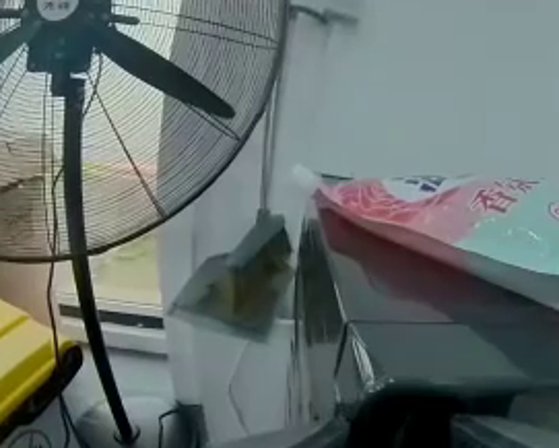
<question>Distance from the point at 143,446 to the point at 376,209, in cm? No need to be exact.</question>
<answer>Approx. 96 cm</answer>
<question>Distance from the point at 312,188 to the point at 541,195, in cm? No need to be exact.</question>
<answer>Approx. 16 cm</answer>
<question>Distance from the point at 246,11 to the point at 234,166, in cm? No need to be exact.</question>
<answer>Approx. 33 cm</answer>
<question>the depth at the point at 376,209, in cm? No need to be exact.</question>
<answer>Approx. 20 cm</answer>
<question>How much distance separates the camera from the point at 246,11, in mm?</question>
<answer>Approx. 578 mm</answer>
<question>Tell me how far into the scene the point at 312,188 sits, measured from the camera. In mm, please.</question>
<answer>Approx. 240 mm</answer>
